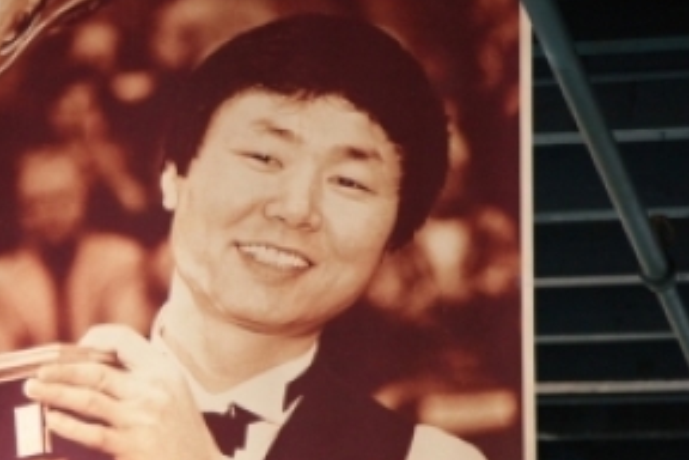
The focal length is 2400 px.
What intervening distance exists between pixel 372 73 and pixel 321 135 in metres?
0.15

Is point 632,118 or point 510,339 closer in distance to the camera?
point 510,339

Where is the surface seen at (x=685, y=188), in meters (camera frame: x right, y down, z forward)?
(1.02, -0.12, 7.25)

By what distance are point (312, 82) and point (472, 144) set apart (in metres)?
0.33

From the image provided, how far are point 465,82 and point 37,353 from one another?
0.96m

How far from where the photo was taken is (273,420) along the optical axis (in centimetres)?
446

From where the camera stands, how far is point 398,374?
444cm

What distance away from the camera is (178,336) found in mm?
4522

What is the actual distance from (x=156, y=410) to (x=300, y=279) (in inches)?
14.5

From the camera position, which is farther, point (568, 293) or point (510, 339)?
point (568, 293)

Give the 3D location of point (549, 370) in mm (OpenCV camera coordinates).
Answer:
(793, 544, 9392)

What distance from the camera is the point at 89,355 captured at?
14.9 ft

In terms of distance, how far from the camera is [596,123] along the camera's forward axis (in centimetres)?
435

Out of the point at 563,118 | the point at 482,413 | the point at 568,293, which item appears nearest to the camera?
the point at 482,413

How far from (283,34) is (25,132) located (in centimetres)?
54

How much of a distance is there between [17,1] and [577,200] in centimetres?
282

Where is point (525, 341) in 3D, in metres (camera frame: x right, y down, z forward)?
(0.33, 0.20, 4.43)

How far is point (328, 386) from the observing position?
4.47 m

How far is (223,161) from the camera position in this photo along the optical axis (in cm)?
459

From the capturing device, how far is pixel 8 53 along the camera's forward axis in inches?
186

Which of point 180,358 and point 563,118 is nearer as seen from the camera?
point 180,358

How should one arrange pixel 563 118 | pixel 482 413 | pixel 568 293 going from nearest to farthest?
pixel 482 413 < pixel 563 118 < pixel 568 293

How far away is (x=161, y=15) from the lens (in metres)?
4.66
